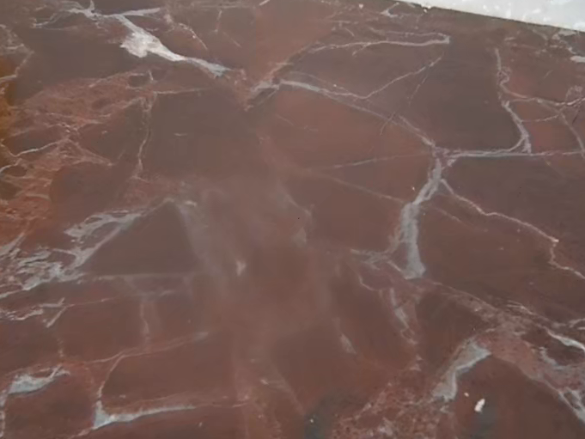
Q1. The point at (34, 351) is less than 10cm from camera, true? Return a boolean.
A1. false

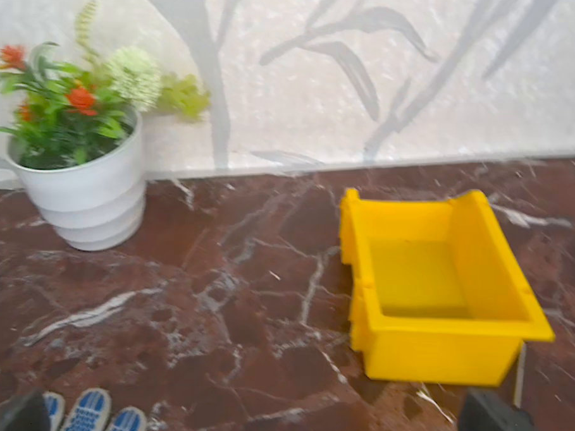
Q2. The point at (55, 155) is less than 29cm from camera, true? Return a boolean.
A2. false

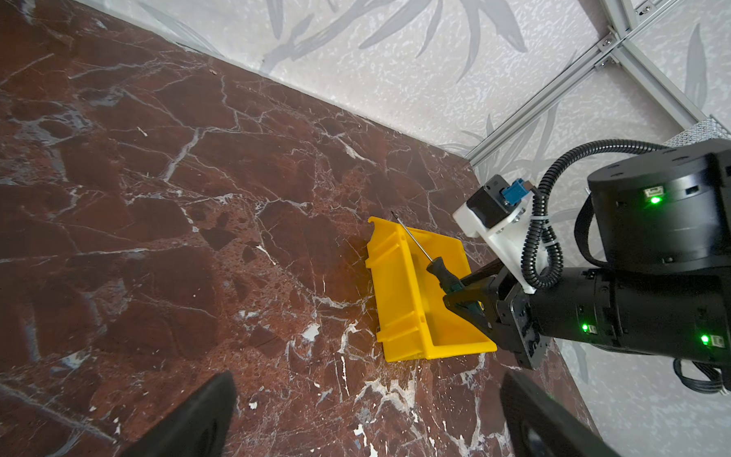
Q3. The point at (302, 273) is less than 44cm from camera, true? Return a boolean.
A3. true

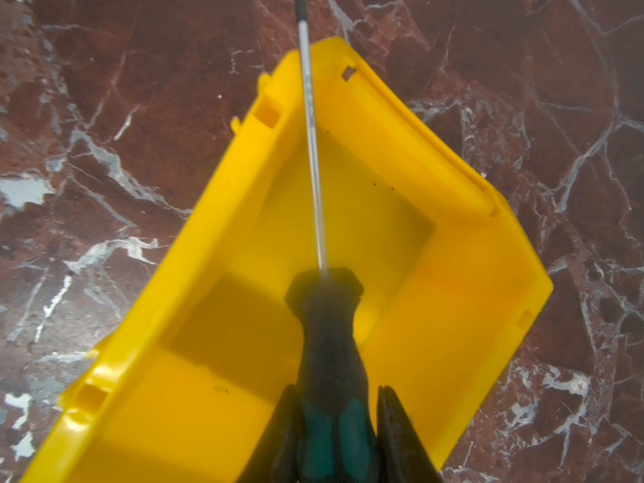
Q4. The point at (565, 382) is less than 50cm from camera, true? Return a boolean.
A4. true

